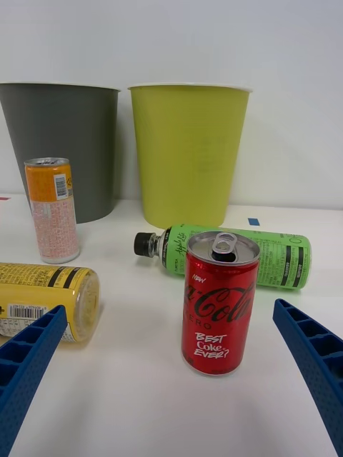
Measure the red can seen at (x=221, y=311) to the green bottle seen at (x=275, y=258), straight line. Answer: approximately 0.142 meters
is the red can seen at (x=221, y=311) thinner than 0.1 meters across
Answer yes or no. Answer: yes
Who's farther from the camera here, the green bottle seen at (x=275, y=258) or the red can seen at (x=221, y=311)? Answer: the green bottle
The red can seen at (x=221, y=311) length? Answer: approximately 0.111 meters
